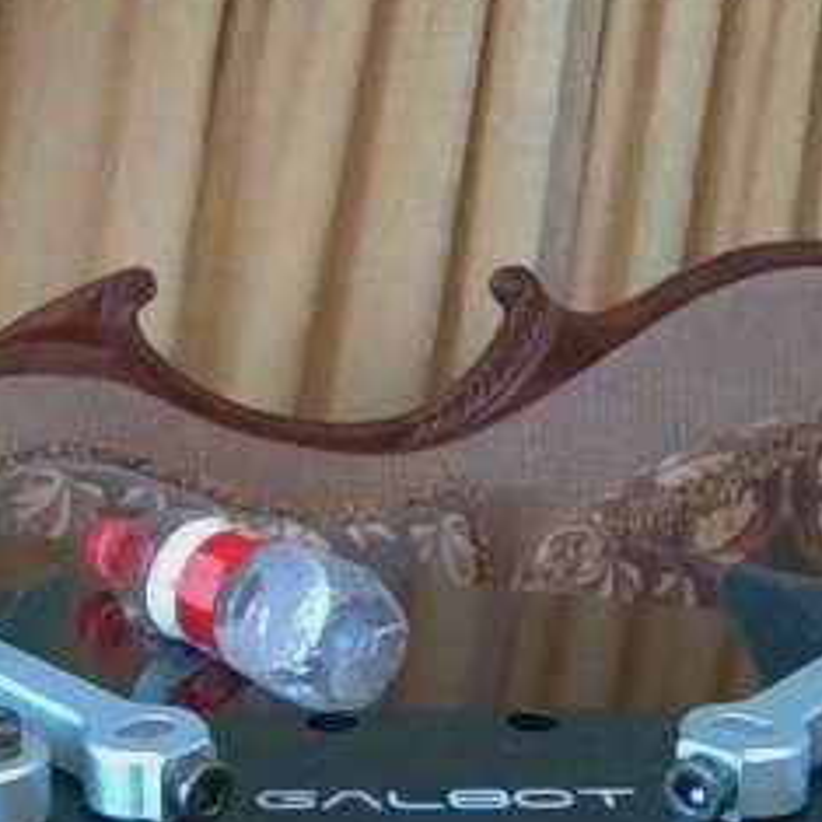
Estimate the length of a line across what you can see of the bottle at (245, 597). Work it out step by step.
Real size ≈ 5.7 cm
Endpoints: (216, 657), (274, 541)
Size in the image = √((274 − 216)² + (657 − 541)²) = 130 px
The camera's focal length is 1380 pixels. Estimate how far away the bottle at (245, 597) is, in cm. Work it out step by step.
Depth = focal length × real size ÷ size in the image = 1380 × 5.7 ÷ 130 = 60.5 cm
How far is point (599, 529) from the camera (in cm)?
179.0
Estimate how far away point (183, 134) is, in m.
2.437
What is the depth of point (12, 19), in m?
2.427
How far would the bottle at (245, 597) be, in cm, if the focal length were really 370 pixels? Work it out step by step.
Depth = focal length × real size ÷ size in the image = 370 × 5.7 ÷ 130 = 16.2 cm
